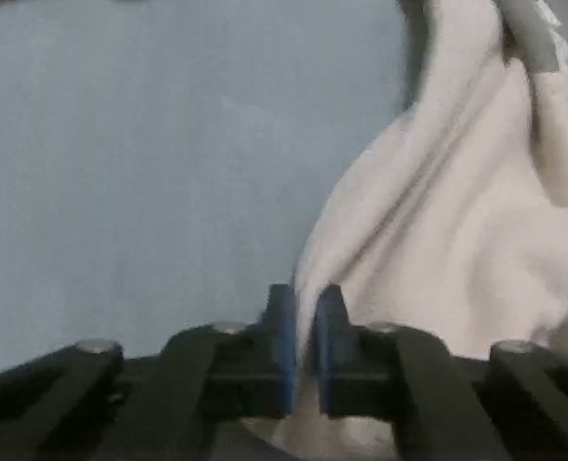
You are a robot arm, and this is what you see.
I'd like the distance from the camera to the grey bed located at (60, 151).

6.0 in

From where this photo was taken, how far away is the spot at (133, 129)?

6.5 in

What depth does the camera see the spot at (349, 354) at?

4.0 in

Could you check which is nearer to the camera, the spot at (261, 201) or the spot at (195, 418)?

the spot at (195, 418)

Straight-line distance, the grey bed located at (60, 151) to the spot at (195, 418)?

3.9 in

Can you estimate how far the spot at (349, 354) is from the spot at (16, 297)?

3.1 in

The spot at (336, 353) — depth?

4.0 in

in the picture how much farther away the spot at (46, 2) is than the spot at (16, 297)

1.4 in

